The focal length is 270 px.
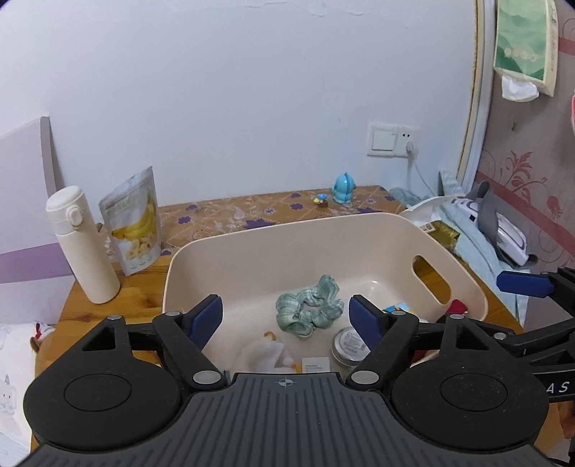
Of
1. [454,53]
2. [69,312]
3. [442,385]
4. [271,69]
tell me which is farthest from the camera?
[454,53]

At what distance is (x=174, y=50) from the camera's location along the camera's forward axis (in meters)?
0.418

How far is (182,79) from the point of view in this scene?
0.461 metres

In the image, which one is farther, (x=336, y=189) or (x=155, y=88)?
(x=336, y=189)

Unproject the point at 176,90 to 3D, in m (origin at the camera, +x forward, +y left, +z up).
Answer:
(0.471, 0.230, 0.304)

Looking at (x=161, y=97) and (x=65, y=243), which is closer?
(x=65, y=243)

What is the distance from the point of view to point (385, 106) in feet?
1.985

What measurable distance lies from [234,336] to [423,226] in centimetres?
34.1

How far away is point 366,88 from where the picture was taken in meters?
0.568

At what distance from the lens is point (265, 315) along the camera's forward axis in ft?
1.132

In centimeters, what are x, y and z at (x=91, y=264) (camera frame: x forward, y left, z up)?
(30.9, 27.8, -4.2)

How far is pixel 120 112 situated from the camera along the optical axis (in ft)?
1.495

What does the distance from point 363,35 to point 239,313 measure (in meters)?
0.644

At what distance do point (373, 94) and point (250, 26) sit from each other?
0.339 metres

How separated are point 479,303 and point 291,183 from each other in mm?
524

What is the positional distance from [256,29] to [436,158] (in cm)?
64.4

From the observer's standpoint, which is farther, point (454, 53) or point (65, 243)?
point (454, 53)

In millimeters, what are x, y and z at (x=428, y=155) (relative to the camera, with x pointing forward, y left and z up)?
(720, -440, 250)

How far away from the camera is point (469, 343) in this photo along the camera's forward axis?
74 mm

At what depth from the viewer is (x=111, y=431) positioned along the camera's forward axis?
35 millimetres

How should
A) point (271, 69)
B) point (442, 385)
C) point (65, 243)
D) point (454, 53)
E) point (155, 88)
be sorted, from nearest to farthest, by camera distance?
point (442, 385) < point (65, 243) < point (155, 88) < point (271, 69) < point (454, 53)

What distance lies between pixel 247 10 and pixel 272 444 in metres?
0.632

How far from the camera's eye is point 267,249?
0.322m
